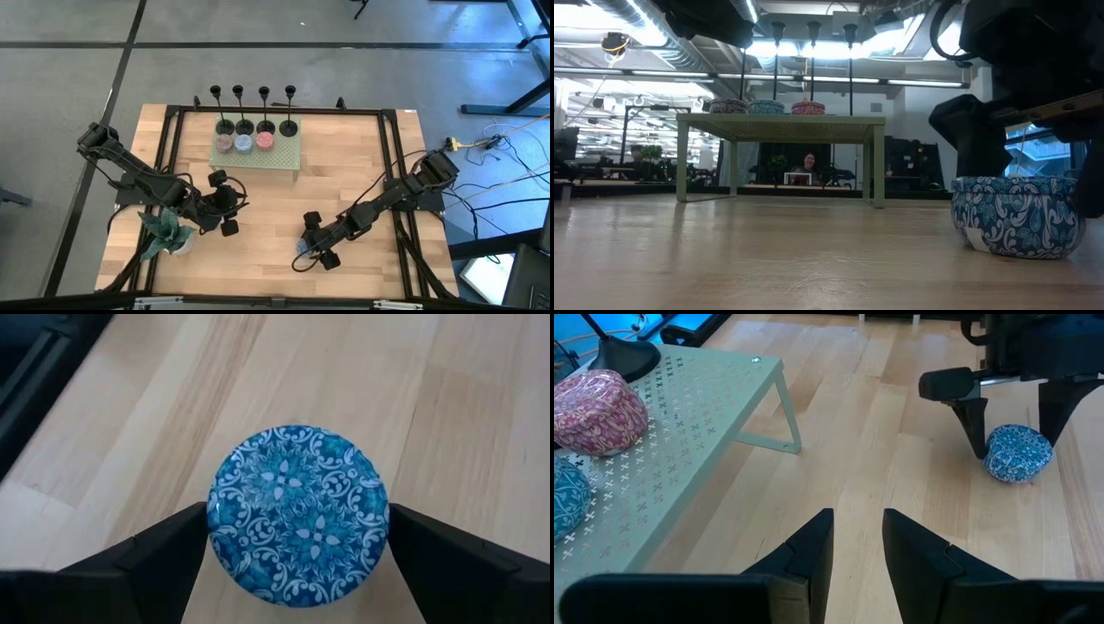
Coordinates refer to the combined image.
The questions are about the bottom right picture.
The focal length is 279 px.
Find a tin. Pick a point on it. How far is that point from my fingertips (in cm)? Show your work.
Where the fingertips would meet: pixel (857, 520), depth ≈ 11.0 cm
Tin: pixel (1018, 452), depth ≈ 29.9 cm
Forward = object depth - fingertip depth = 29.9 - 11.0 = 18.9 cm
Right of the fingertips ≈ 19.3 cm
Down from the fingertips ≈ -3.9 cm
Total distance = sqrt(forward^2 + right^2 + down^2) = sqrt(18.9^2 + 19.3^2 + (-3.9)^2) = 27.3 cm
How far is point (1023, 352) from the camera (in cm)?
24.8
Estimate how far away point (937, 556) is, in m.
0.067
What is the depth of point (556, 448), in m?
0.226
